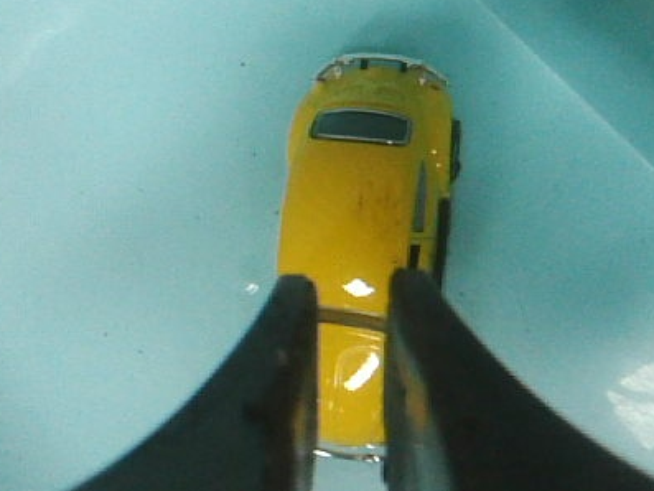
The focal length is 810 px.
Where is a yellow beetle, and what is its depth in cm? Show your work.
Location: (369, 231)
Edge pixels: (344, 455), (383, 57)
Apparent size = √((383 - 344)² + (455 - 57)²) = 400 px
Actual size ≈ 10.4 cm
Depth = focal length · actual size / apparent size = 810 · 10.4 / 400 = 21.1 cm
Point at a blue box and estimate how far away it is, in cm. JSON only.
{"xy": [30, 157], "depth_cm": 26.2}
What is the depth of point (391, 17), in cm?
24.2
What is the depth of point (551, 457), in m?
0.067
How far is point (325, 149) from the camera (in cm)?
20.4
